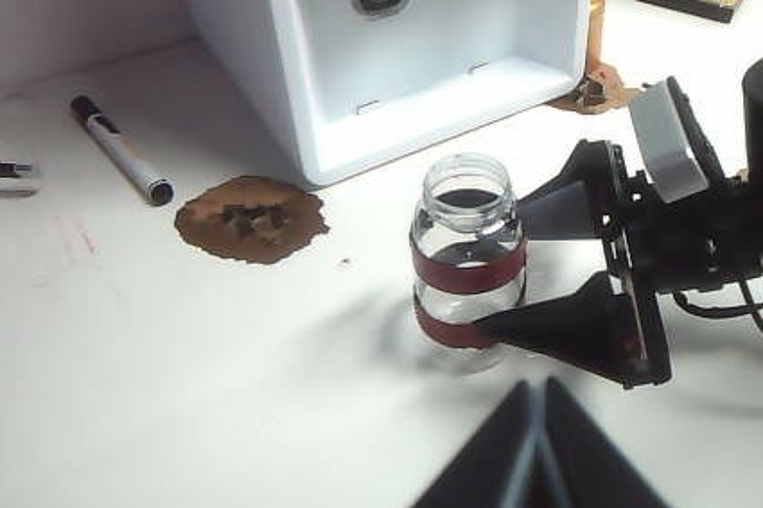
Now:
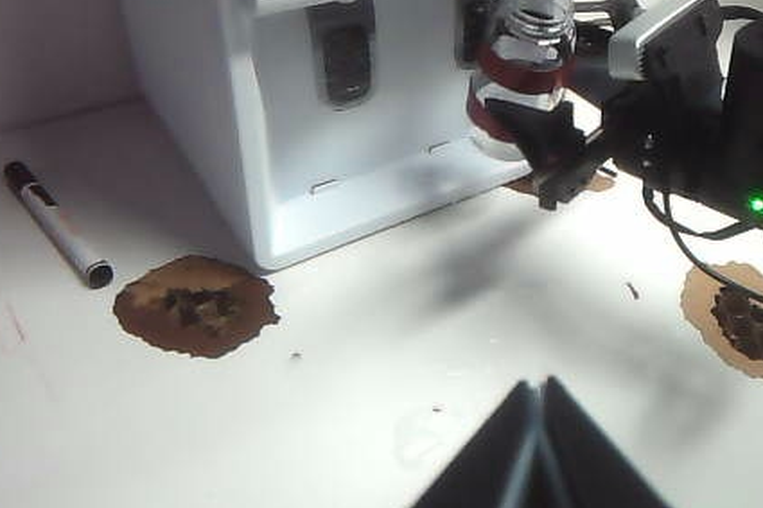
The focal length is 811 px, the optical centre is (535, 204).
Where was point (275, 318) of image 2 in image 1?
[325, 229]
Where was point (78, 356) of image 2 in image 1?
[142, 265]
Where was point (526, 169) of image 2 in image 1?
[571, 85]
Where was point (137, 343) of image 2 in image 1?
[197, 253]
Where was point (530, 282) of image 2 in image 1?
hidden
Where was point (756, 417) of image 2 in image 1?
out of view
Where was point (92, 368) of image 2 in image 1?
[155, 275]
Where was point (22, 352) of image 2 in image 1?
[91, 263]
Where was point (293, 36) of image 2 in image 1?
out of view
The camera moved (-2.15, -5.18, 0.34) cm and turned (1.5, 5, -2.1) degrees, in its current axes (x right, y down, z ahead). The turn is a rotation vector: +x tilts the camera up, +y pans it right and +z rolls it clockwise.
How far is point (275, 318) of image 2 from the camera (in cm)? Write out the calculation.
In image 1: (325, 229)
Lens distortion: small
Without the rotation = (325, 229) rotated by (-1.5, -5, 2.1) degrees = (246, 242)
Parallax in y = 242 − 318 = -76 px
Pixels from centre = 242 − 204 = 38 px
Depth = (focal length × move down − pixels from centre × move ahead) / parallax = (811 × (-5.18) − 38 × 0.34) / (-76) = (-4200.98 − 12.92) / (-76) = -4213.9 / (-76) = 55.4 cm
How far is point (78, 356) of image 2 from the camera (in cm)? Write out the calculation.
In image 1: (142, 265)
Lens distortion: small
Without the rotation = (142, 265) rotated by (-1.5, -5, 2.1) degrees = (47, 273)
Parallax in y = 273 − 356 = -83 px
Pixels from centre = 273 − 204 = 69 px
Depth = (focal length × move down − pixels from centre × move ahead) / parallax = (811 × (-5.18) − 69 × 0.34) / (-83) = (-4200.98 − 23.46) / (-83) = -4224.44 / (-83) = 50.9 cm
